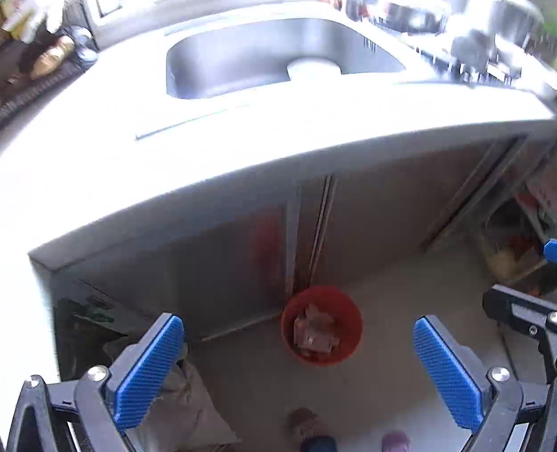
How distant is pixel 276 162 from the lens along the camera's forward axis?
229 millimetres

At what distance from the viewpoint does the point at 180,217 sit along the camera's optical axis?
0.24m

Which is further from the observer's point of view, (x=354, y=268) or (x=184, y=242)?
(x=354, y=268)

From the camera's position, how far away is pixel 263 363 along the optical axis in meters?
0.78

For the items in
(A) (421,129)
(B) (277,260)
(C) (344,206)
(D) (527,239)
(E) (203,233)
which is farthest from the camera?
(D) (527,239)

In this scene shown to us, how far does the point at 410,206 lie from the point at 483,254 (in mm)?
738

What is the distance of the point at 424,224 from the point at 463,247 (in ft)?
1.64

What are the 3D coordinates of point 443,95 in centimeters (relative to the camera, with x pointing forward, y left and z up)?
(28.9, -22.0, 18.0)

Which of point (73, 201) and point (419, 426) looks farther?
point (419, 426)

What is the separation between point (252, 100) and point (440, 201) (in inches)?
19.57

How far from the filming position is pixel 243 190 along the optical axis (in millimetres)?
245

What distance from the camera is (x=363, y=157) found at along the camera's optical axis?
0.26 m

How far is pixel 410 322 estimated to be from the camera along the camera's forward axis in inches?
32.51

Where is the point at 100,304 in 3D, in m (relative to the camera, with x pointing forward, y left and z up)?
(0.351, 0.283, -0.120)

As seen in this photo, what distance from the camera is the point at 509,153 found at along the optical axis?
1.316ft

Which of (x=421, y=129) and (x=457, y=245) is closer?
(x=421, y=129)

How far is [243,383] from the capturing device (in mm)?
752

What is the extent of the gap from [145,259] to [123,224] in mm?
95

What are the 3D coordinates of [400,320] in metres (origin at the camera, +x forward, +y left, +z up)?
(0.834, -0.419, -0.326)

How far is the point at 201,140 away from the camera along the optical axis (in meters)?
0.24

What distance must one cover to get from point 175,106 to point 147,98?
5.9 centimetres

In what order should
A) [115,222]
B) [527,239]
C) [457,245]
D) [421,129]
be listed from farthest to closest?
[457,245]
[527,239]
[421,129]
[115,222]

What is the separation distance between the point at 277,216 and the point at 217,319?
1.530 feet
